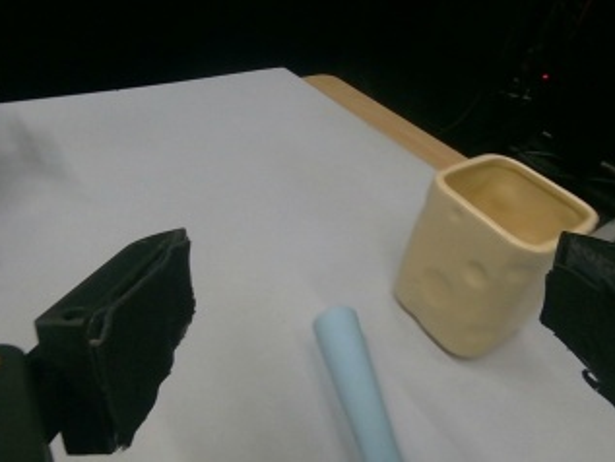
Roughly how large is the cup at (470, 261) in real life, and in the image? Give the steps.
Actual span ≈ 13.1 cm
Edges: (423, 327), (536, 172)
Apparent span = √((536 − 423)² + (327 − 172)²) = 192 px
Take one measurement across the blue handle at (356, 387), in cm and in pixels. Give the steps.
Actual span ≈ 2.6 cm
Edges: (336, 394), (377, 381)
Apparent span = √((377 − 336)² + (394 − 381)²) = 43 px
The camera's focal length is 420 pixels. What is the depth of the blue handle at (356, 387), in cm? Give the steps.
Distance = focal length × actual span / apparent span = 420 × 2.6 / 43 = 25.4 cm
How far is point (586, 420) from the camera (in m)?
0.273
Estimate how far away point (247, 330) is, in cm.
28.6
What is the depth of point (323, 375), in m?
0.270
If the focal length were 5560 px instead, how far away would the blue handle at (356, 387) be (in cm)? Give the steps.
Distance = focal length × actual span / apparent span = 5560 × 2.6 / 43 = 336.2 cm
